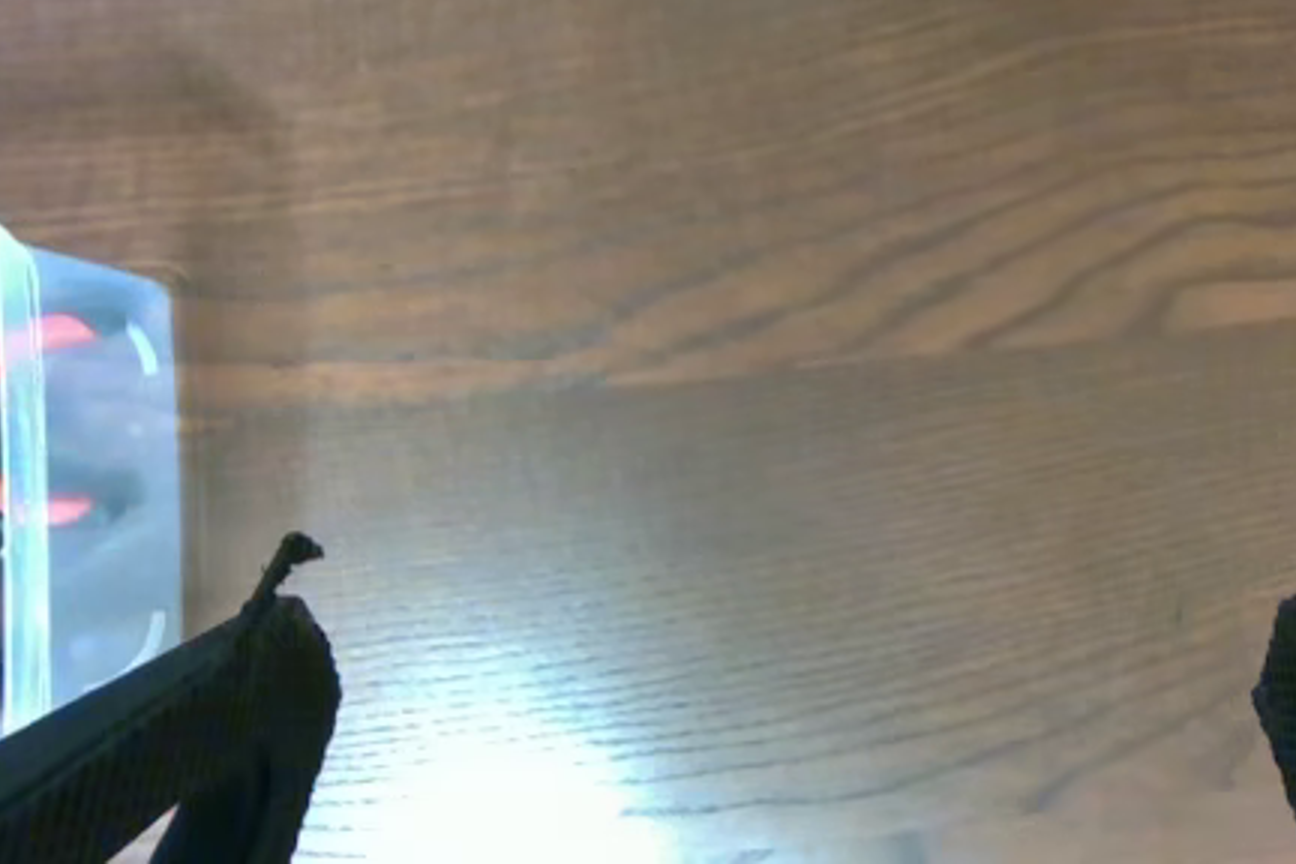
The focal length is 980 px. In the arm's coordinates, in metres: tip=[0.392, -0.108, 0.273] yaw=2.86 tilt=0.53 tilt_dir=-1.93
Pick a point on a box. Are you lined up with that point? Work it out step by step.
Box: pixel (55, 550)
Spot straight below the gripper: (758, 481)
Offset right in the picture ~ -0.211 m
Offset up in the picture ~ -0.017 m
Picture right, in the arm's axes = (cos(yaw), sin(yaw)) = (cos(2.86), sin(2.86)) = (-0.961, 0.278)
Picture up, in the arm's axes = (-sin(yaw), cos(yaw)) = (-0.278, -0.961)
Move = offset right * picture right + offset up * picture up = -0.211 * (-0.961, 0.278) + (-0.017) * (-0.278, -0.961) = (0.207, -0.042) m
Goal = tip + move = (0.392, -0.108) + (0.207, -0.042) = (0.599, -0.150) m
Distance to move = sqrt(0.207**2 + (-0.042)**2) = 0.211 m
Lined up (within 0.02 m)? 0.211 >= 0.02, so no
